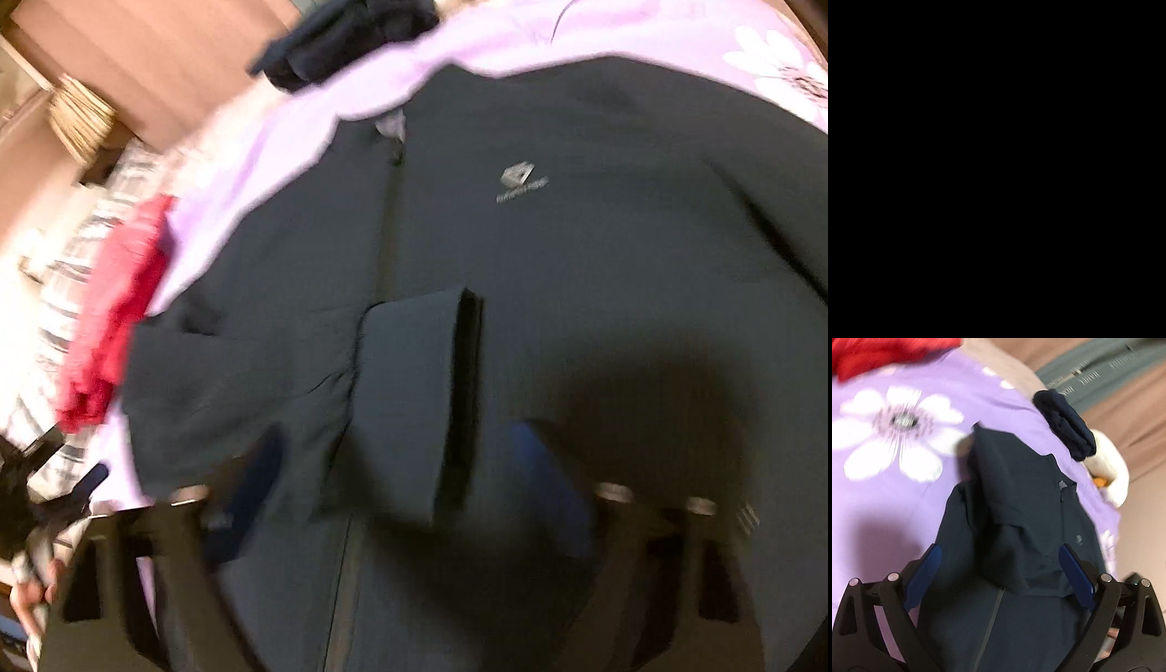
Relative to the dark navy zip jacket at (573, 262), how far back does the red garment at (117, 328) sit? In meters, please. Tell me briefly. Estimated 0.346 m.
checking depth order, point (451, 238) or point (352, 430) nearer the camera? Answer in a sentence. Point (352, 430) sits closer.
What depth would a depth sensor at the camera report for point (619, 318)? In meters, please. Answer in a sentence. It's 0.117 m away.
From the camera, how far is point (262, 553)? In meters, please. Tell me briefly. Close to 0.150 m.
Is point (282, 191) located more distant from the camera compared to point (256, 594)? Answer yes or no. Yes.
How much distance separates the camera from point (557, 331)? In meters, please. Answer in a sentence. It's about 0.135 m away.
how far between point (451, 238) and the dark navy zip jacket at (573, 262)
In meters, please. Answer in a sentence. They're about 0.081 m apart.
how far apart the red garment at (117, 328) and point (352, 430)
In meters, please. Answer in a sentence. It's about 0.644 m.
